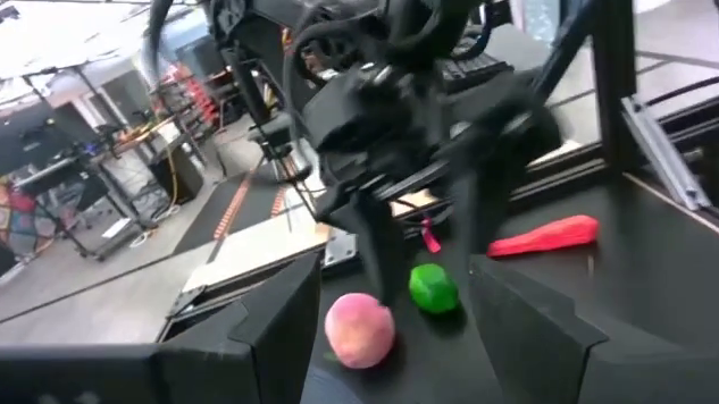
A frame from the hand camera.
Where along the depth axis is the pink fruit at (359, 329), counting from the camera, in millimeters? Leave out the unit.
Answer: 370
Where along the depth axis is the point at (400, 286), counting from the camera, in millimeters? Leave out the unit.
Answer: 256
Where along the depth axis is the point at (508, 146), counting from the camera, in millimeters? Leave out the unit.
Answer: 206
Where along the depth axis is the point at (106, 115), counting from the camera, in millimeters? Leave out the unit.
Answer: 4238
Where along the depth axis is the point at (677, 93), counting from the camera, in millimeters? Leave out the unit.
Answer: 561
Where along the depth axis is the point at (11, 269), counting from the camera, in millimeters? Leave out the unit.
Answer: 4374
